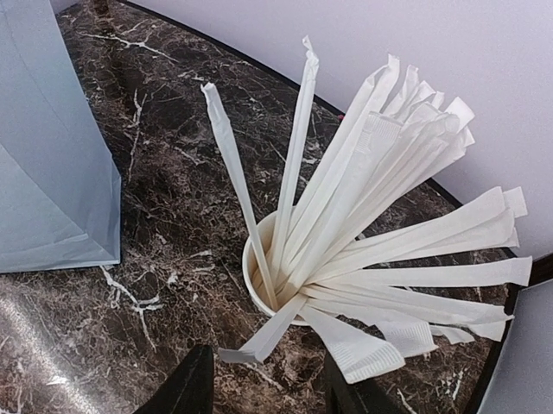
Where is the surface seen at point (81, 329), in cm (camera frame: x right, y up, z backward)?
(-19.7, -12.8, -25.1)

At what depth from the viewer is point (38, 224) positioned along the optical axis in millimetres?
173

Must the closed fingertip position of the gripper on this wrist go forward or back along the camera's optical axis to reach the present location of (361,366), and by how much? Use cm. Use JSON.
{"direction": "back", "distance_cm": 2.3}

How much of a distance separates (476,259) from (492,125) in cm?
19.0

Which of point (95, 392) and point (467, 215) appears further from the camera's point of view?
point (95, 392)

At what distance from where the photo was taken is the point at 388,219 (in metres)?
0.359

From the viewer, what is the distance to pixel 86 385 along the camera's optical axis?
22.6 cm

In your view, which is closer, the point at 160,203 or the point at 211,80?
the point at 160,203

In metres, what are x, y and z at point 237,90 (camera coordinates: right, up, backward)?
(-0.047, 0.175, -0.421)

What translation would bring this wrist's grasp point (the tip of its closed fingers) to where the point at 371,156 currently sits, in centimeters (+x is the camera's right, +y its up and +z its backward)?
(4.3, 7.4, -2.6)

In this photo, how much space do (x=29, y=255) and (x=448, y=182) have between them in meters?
0.552

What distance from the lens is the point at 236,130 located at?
0.387 m

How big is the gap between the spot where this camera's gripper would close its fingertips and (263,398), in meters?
0.208

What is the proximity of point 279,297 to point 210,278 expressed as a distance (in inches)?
4.45

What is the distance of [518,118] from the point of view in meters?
0.266

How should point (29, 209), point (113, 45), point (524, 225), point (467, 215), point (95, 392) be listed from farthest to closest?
point (113, 45), point (524, 225), point (95, 392), point (29, 209), point (467, 215)

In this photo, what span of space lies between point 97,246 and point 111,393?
0.153 meters

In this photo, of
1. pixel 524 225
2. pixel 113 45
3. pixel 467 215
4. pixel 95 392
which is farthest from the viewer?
pixel 113 45

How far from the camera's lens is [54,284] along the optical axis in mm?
264

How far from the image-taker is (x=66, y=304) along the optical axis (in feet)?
0.847

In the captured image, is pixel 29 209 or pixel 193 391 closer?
pixel 193 391

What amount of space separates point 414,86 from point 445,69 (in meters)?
0.240

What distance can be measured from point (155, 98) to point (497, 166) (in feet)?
1.662

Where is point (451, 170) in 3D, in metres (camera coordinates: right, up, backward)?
(0.279, 0.057, -0.392)

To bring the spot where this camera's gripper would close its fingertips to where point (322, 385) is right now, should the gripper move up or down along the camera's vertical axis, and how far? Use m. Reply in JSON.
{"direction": "down", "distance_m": 0.131}

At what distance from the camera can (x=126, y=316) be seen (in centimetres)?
26.6

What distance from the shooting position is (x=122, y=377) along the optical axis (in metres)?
0.238
